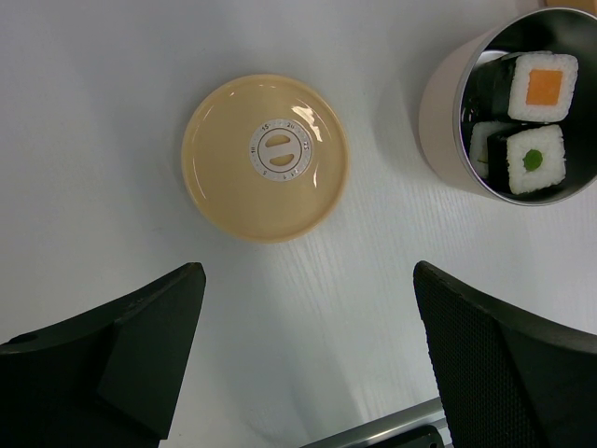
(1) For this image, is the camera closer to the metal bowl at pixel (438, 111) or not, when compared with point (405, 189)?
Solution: Yes
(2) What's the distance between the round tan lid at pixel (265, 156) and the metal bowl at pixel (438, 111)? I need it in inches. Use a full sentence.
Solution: In the real scene, the round tan lid at pixel (265, 156) and the metal bowl at pixel (438, 111) are separated by 4.7in, point to point.
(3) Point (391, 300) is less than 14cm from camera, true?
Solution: No
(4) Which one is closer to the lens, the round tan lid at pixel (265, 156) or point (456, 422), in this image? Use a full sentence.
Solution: Between the round tan lid at pixel (265, 156) and point (456, 422), the one more in the foreground is point (456, 422).
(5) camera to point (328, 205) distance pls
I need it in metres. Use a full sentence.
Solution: The depth of point (328, 205) is 0.269m.
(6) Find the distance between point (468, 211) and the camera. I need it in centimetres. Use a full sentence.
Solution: Point (468, 211) is at a depth of 29.1cm.
